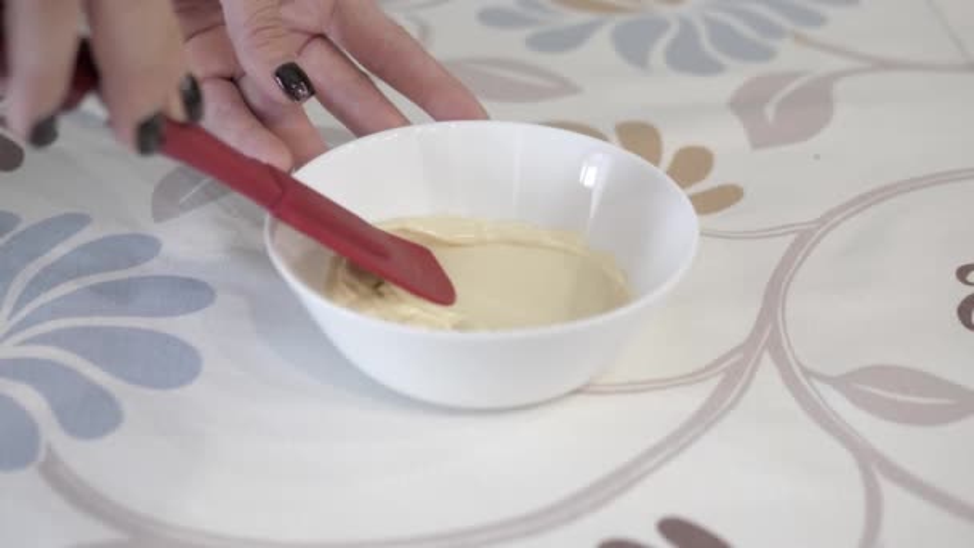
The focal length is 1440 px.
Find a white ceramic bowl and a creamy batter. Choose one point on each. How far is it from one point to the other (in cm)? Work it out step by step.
White ceramic bowl: pixel (505, 196), depth ≈ 55.0 cm
Creamy batter: pixel (489, 278), depth ≈ 51.5 cm
Gap in the image plane ≈ 3.2 cm
Depth gap = 55.0 − 51.5 = 3.5 cm
Total distance = √(gap in the image plane² + depth gap²) = √(3.2² + 3.5²) = 4.7 cm
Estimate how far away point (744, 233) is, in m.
0.560
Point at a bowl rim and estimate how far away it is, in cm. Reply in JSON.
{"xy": [503, 332], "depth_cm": 43.4}
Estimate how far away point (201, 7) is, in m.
0.630
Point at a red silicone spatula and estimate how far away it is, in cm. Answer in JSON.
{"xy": [295, 204], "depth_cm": 46.6}
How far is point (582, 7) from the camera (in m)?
0.745
